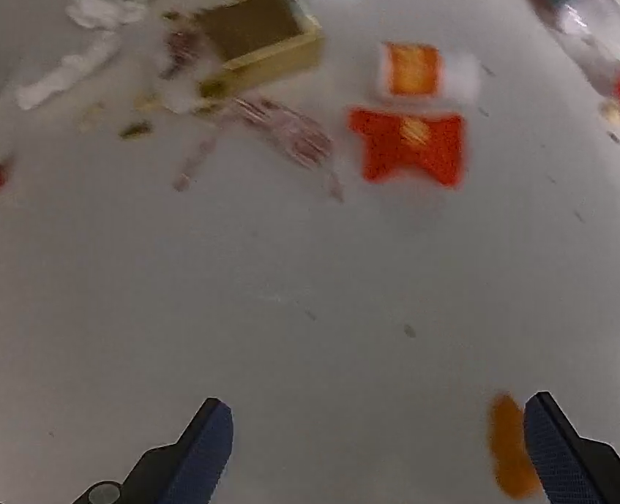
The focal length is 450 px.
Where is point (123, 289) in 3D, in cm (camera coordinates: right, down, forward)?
(-11.4, 2.1, 25.7)

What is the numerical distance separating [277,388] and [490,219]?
16.9cm

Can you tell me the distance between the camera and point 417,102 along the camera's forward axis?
306mm

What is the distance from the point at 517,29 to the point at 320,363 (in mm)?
336

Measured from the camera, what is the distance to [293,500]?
21.7 cm

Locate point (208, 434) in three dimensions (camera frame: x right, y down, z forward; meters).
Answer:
(-0.025, 0.043, 0.100)

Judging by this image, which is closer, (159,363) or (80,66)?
(159,363)

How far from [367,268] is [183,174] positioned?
0.435ft

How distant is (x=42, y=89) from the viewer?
0.290 m

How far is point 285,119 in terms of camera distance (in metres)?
0.275

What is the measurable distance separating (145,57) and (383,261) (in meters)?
0.245

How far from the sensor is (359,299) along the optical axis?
256mm

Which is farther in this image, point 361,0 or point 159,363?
point 361,0

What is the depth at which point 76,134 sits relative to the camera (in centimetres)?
29.4

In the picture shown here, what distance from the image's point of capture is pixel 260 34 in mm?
283

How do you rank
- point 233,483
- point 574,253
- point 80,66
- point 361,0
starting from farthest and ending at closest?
point 361,0, point 80,66, point 574,253, point 233,483

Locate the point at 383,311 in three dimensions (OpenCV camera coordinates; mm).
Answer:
(42, 34, 254)

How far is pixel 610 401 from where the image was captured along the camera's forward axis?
0.233 meters

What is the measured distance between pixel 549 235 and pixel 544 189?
0.036 m

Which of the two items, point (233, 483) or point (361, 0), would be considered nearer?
point (233, 483)

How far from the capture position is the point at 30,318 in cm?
24.9

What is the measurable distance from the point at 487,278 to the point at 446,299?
0.104ft

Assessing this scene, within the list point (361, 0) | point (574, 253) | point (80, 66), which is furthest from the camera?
point (361, 0)
